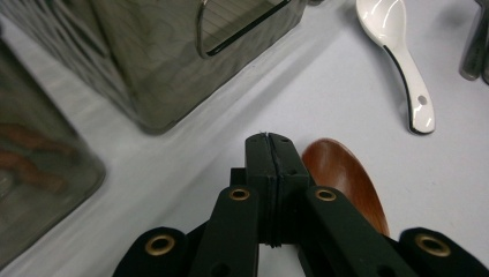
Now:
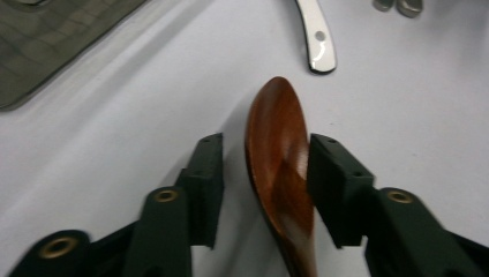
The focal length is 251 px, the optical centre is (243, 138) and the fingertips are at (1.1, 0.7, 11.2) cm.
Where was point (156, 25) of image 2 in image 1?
[273, 72]
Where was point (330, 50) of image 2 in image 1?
[431, 113]
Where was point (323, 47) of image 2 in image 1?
[424, 111]
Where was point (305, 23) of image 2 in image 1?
[408, 87]
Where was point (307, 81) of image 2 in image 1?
[408, 139]
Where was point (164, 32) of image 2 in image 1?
[280, 79]
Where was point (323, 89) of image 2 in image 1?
[423, 149]
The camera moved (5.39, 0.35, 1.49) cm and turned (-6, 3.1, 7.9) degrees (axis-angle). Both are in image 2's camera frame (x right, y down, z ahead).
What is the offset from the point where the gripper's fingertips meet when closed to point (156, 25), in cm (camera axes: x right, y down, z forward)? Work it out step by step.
In image 1: (273, 72)
Lens distortion: small
With the camera's turn undone = (273, 72) rotated by (6, -3.1, -7.9) degrees = (249, 41)
Disparity in x = 249 − 156 = 93 px
Pixels from centre = 249 − 243 = 6 px
Depth = (focal length × move right − pixels from centre × move ahead) ÷ disparity = (251 × 5.39 − 6 × 1.49) ÷ 93 = (1352.89 − 8.94) ÷ 93 = 1343.95 ÷ 93 = 14.5 cm
Right of the camera = (x − centre x) × depth ÷ focal length = (156 − 243) × 14.5 ÷ 251 = -5.0 cm
Down from the camera = (y − centre y) × depth ÷ focal length = (25 − 138) × 14.5 ÷ 251 = -6.5 cm
From the fingertips = (right, down, depth) − fingertips = (-5.0, -6.5, 14.5) − (1.1, 0.7, 11.2) = (-6.1, -7.2, 3.3) cm
Is that point where the fingertips would close? no
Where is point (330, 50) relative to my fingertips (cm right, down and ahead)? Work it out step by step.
In image 1: (431, 113)
Lens distortion: small
With the camera's turn undone = (431, 113) rotated by (6, -3.1, -7.9) degrees = (407, 63)
Disparity in x = 407 − 330 = 77 px
Pixels from centre = 407 − 243 = 164 px
Depth = (focal length × move right − pixels from centre × move ahead) ÷ disparity = (251 × 5.39 − 164 × 1.49) ÷ 77 = (1352.89 − 244.36) ÷ 77 = 1108.53 ÷ 77 = 14.4 cm
Right of the camera = (x − centre x) × depth ÷ focal length = (330 − 243) × 14.4 ÷ 251 = 5.0 cm
Down from the camera = (y − centre y) × depth ÷ focal length = (50 − 138) × 14.4 ÷ 251 = -5.0 cm
From the fingertips = (right, down, depth) − fingertips = (5.0, -5.0, 14.4) − (1.1, 0.7, 11.2) = (3.9, -5.7, 3.2) cm
Is that point where the fingertips would close? no
